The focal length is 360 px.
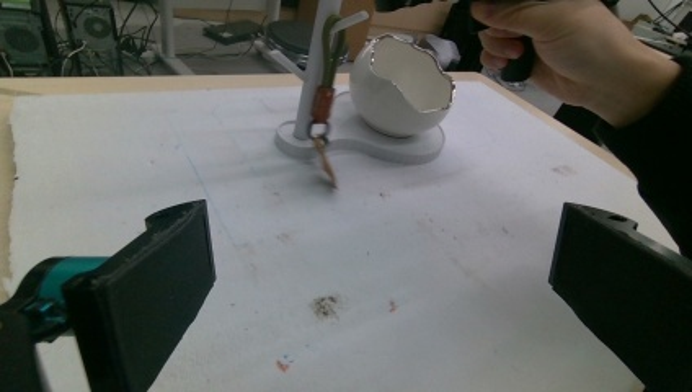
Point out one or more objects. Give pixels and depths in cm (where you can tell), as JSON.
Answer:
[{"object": "white stand", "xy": [310, 89], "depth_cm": 37.2}, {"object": "olive-looped keyring", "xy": [323, 128]}]

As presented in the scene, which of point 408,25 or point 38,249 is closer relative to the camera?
point 38,249

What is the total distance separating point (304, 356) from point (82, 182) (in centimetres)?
23.9

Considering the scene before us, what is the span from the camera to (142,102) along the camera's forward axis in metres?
0.41

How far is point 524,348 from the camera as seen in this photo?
28.7 cm

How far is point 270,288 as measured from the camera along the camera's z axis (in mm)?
269

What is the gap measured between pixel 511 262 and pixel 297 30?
49.46 inches

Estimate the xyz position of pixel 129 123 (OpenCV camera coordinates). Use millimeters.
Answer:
(-230, -77, 374)

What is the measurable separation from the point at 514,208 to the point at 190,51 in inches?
81.94

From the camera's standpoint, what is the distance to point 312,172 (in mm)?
391

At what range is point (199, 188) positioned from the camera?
1.080 feet

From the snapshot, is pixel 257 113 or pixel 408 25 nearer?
pixel 257 113

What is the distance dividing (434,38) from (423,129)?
2.43 metres

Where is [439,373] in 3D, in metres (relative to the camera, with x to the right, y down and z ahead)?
(0.067, 0.127, 0.253)

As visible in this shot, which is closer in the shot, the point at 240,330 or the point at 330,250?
the point at 240,330

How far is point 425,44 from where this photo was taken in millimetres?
2536

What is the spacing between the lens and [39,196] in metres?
0.28

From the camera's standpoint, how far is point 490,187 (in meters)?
0.47
